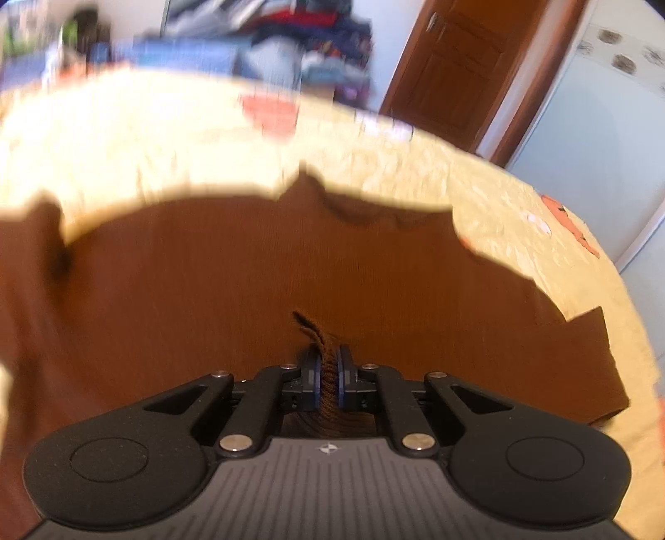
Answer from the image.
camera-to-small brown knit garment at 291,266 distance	0.206 metres
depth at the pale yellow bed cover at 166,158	0.256 metres
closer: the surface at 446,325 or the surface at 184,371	the surface at 184,371
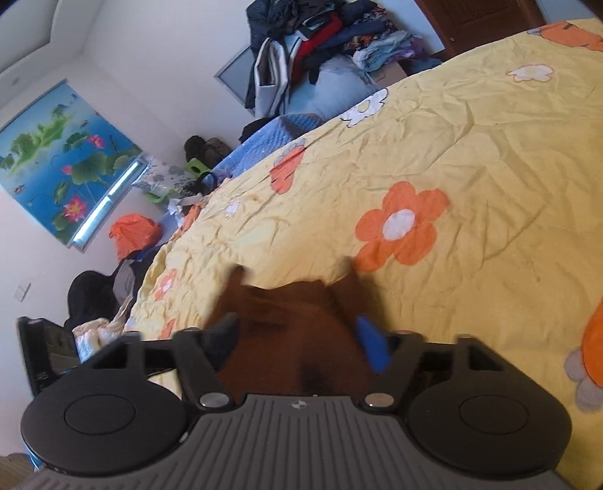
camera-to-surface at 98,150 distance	2.099 metres
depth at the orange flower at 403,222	0.239 metres
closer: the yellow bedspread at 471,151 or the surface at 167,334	the yellow bedspread at 471,151
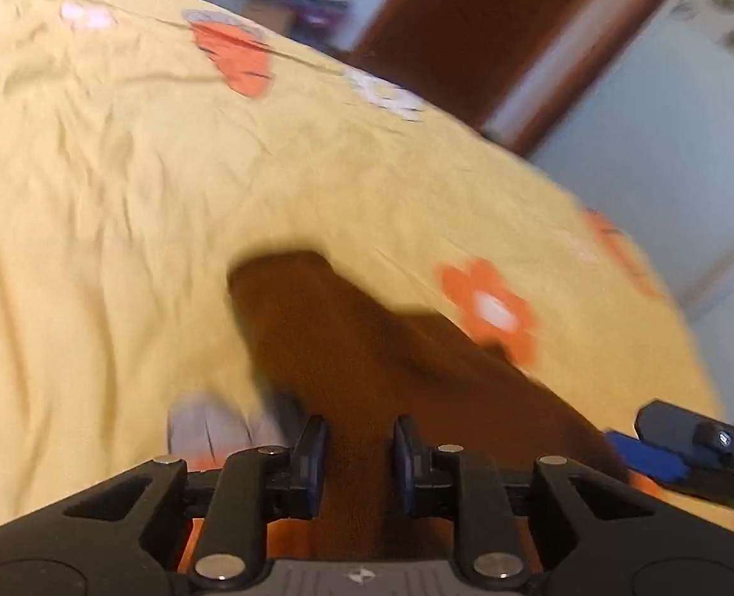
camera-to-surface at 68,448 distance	0.143 metres
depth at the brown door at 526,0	2.165 metres
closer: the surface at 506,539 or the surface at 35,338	the surface at 506,539
